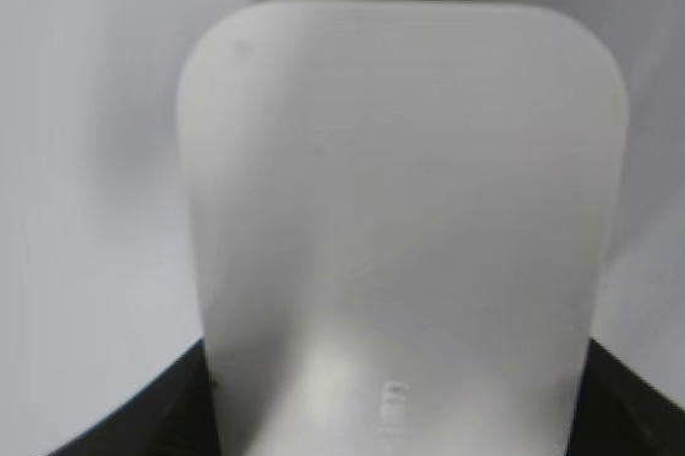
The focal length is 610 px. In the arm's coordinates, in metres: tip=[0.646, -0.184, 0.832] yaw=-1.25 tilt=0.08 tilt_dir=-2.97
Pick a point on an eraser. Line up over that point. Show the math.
Eraser: at (399, 278)
Going straight down, the gripper lands at: (390, 368)
Gap right in the picture ≈ 0.002 m
Gap up in the picture ≈ 0.031 m
Picture right, in the arm's axes = (cos(yaw), sin(yaw)) = (cos(-1.25), sin(-1.25)) = (0.315, -0.949)
Picture up, in the arm's axes = (-sin(yaw), cos(yaw)) = (0.949, 0.315)
Move = gap right · picture right + gap up · picture up = 0.002 · (0.315, -0.949) + 0.031 · (0.949, 0.315) = (0.030, 0.008) m
Target = tip + move = (0.646, -0.184) + (0.030, 0.008) = (0.676, -0.176) m
Distance to move = √(0.030² + 0.008²) = 0.031 m
Lined up before the move (within 0.02 m)? 0.031 ≥ 0.02, so no
